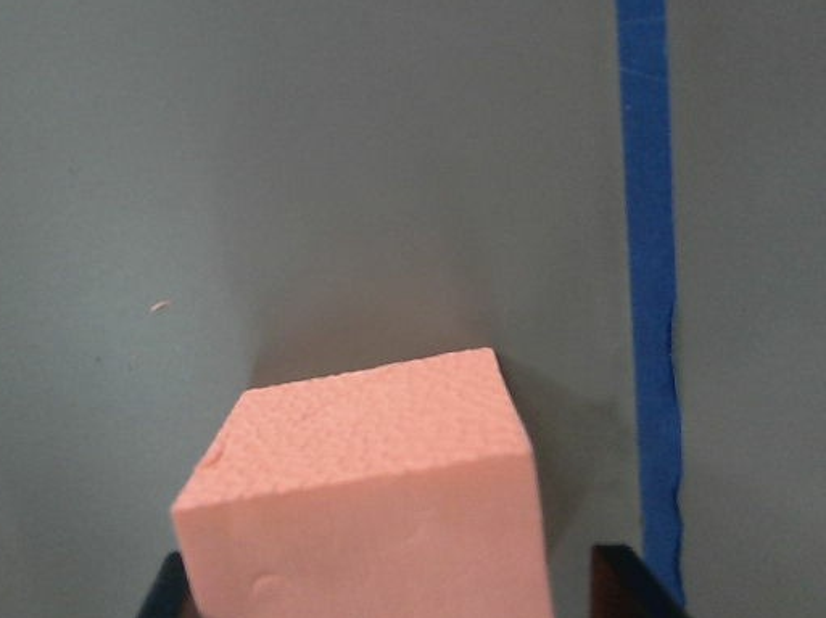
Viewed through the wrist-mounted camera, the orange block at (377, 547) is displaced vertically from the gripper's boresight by 0.024 metres up.
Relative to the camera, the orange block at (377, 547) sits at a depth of 0.118 metres.
